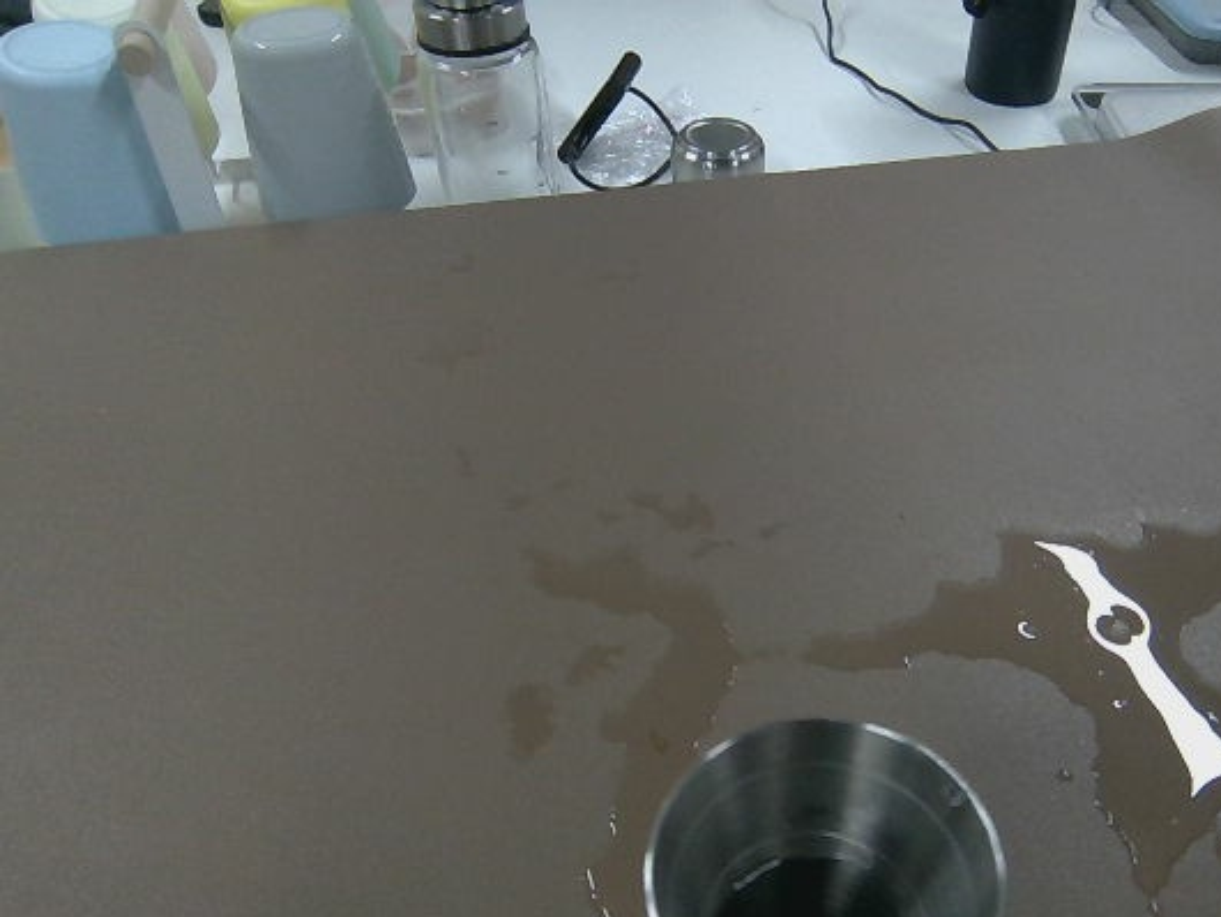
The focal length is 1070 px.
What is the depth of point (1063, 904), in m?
0.261
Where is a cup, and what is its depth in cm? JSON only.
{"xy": [1017, 47], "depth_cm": 77.4}
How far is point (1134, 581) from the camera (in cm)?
33.3
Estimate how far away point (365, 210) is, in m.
0.517
